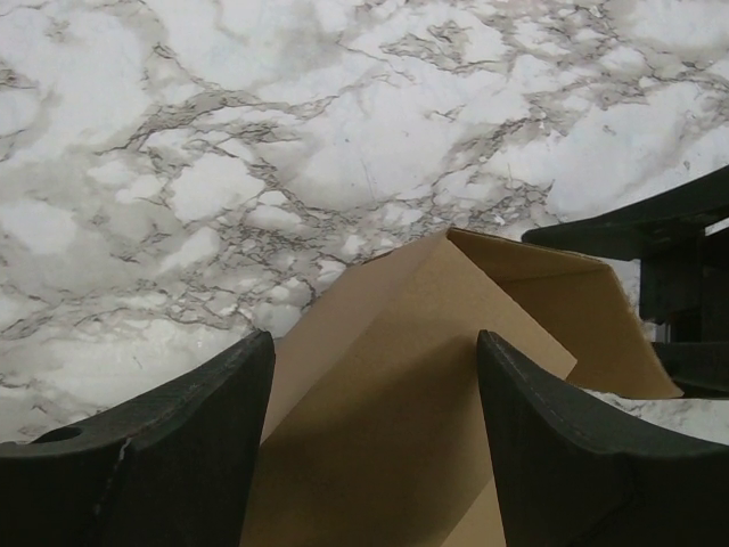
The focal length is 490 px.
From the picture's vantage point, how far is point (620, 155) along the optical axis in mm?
388

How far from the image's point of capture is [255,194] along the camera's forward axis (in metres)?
0.332

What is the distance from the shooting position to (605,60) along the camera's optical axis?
396 mm

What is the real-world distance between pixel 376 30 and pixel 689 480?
373 mm

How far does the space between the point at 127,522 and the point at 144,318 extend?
263mm

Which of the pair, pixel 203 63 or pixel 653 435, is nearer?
pixel 653 435

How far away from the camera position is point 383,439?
14.5 centimetres

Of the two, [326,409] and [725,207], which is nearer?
[326,409]

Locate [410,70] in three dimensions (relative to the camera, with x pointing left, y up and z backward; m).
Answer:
(-0.035, 0.149, -0.362)

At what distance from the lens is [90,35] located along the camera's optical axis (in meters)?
0.324

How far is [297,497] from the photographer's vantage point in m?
0.139

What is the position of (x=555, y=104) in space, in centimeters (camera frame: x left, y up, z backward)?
(-15.2, 13.4, -38.2)

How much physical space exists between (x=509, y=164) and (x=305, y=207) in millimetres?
158

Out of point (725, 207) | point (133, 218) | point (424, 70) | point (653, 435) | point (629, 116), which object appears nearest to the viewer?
point (653, 435)

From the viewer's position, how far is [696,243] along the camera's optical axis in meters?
0.246

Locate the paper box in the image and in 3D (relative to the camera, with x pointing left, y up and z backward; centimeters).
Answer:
(411, 376), at (-1.4, -3.1, -14.7)

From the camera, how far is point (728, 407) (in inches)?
15.05

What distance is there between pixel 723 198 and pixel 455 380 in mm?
164
